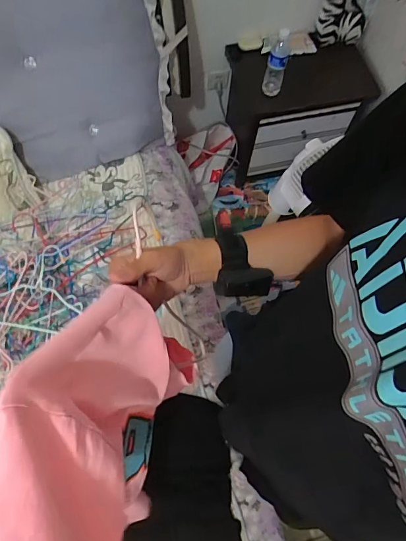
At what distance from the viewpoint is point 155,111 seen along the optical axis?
115.7cm

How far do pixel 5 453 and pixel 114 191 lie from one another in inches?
39.01

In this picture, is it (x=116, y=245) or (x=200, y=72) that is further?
(x=200, y=72)

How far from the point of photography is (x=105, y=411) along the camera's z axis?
0.336 metres

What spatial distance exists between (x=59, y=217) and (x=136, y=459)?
0.742 meters

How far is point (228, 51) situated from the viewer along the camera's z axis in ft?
4.467

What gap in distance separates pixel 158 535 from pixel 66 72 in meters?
1.125

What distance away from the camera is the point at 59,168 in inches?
45.14

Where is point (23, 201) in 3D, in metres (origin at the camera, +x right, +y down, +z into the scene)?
(-0.494, -0.191, 1.068)

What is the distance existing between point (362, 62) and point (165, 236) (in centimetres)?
94.1

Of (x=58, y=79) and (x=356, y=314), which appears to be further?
(x=58, y=79)

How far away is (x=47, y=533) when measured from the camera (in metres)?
0.237

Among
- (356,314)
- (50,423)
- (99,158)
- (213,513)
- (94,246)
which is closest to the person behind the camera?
(50,423)

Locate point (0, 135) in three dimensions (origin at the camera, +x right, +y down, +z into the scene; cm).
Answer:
(-54.0, -36.1, 103.6)

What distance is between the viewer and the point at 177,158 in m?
1.259

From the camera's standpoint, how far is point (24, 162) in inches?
43.91

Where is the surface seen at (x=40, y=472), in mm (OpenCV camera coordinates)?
(-104, 129, 248)

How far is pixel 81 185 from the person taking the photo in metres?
1.193

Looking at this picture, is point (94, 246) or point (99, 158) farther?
point (99, 158)

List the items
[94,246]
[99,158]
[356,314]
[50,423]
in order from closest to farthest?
[50,423] < [356,314] < [94,246] < [99,158]

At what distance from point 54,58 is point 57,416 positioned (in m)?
1.010

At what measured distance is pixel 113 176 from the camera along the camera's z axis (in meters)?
1.174
